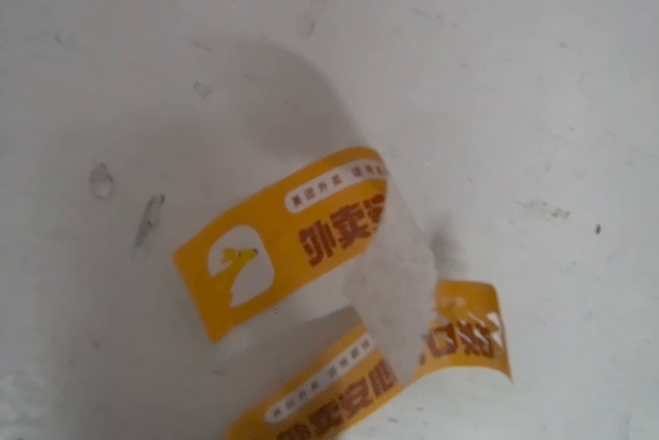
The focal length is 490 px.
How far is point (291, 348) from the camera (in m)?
0.097
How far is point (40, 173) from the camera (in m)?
0.081
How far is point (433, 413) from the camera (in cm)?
10.6
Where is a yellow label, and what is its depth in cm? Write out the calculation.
Pixel: (301, 227)
Endpoints: (191, 296), (386, 175)
Size in pixels = √((386 - 191)² + (296 - 175)²) = 229 px
Real size ≈ 4.3 cm
Depth = focal length × real size / size in pixels = 490 × 4.3 / 229 = 9.2 cm
